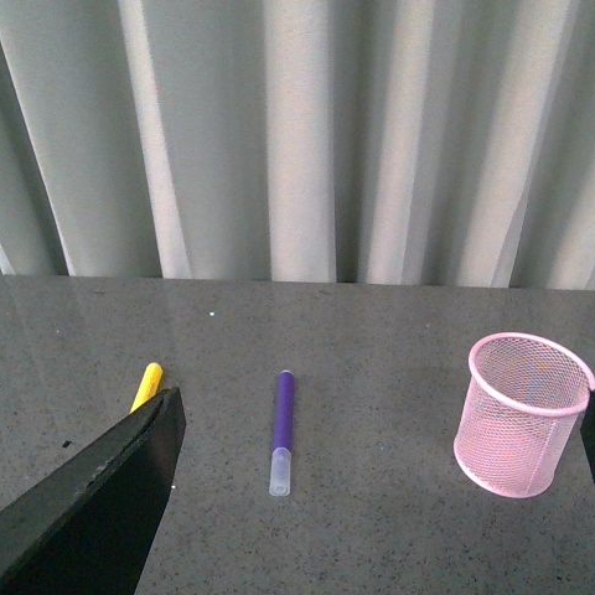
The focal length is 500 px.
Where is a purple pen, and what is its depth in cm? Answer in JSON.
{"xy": [283, 417], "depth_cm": 43.2}
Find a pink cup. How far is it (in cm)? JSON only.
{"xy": [526, 414], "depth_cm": 31.9}
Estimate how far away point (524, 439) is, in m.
0.33
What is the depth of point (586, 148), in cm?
59.0
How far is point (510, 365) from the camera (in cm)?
39.3
